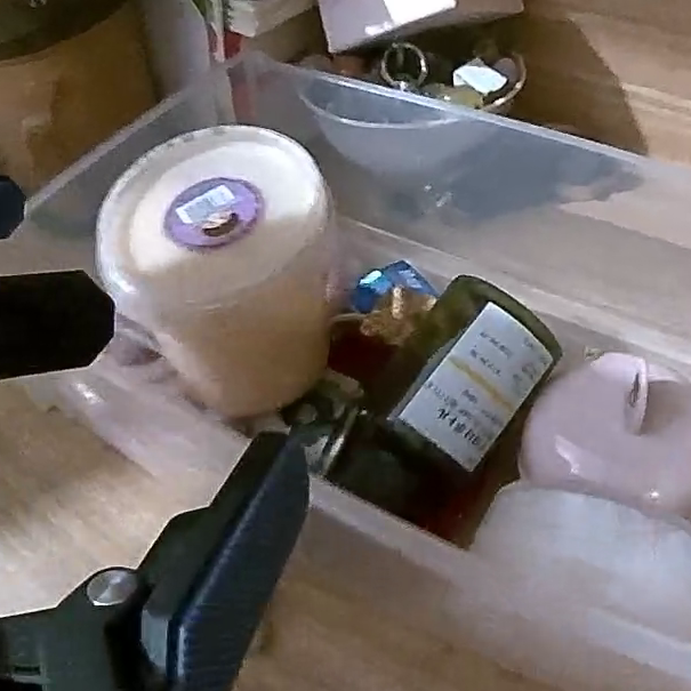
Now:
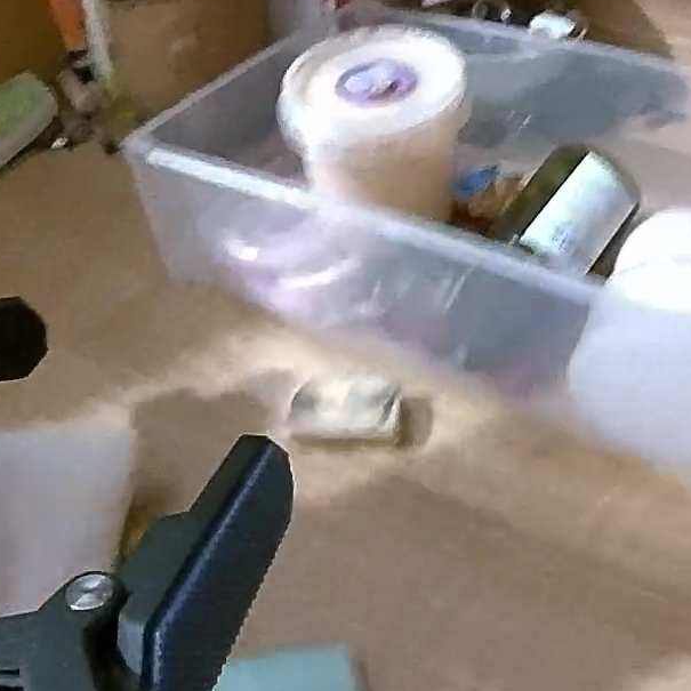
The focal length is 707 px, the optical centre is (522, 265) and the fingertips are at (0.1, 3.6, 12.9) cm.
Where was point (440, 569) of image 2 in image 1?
out of view
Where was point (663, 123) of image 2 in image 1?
[616, 191]
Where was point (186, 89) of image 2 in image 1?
[44, 173]
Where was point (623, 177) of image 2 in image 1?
[536, 327]
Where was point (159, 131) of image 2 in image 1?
out of view
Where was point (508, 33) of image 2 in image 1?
[419, 98]
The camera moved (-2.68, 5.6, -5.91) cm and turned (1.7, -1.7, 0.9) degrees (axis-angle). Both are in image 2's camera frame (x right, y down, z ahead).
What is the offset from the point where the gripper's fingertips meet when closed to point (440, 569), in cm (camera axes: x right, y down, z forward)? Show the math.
Same point in image 1: out of view, so can't triangulate
Depth by eye ≈ 20.0 cm
Right of the camera ≈ -2.5 cm
Down from the camera ≈ 9.2 cm
From the fingertips = (right, down, depth) - fingertips = (-2.5, 9.2, 20.0) - (0.1, 3.6, 12.9) = (-2.6, 5.6, 7.1) cm
Between the fingers? no
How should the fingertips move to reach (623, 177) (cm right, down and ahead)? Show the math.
Same point in image 1: (536, 327)
Lens distortion: small
Corrected for the turn = (536, 327) rotated by (-1.7, 1.7, -0.9) degrees = (558, 348)
Shift in y = 348 - 177 = 171 px
Pixels from centre = 348 - 265 = 83 px
Depth = (focal length · move down - pixels from centre · move ahead) / shift = (707 · 5.6 - 83 · (-5.91)) / 171 = (3959.2 - (-490.53)) / 171 = 4449.73 / 171 = 26.0 cm
Right of the camera = (x - centre x) · depth / focal length = (623 - 522) · 26.0 / 707 = 3.7 cm
Down from the camera = (y - centre y) · depth / focal length = (177 - 265) · 26.0 / 707 = -3.2 cm
From the fingertips = (right, down, depth) - fingertips = (3.7, -3.2, 26.0) - (0.1, 3.6, 12.9) = (3.6, -6.8, 13.1) cm
Between the fingers? no
